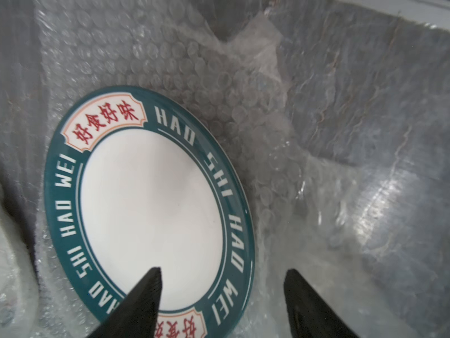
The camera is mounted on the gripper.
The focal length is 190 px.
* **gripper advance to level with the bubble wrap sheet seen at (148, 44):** 99mm
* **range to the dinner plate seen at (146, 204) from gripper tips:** 99mm
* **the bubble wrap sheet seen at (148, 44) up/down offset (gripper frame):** up by 102mm
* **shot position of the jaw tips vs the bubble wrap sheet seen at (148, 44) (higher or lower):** lower
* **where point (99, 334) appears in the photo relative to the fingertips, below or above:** below
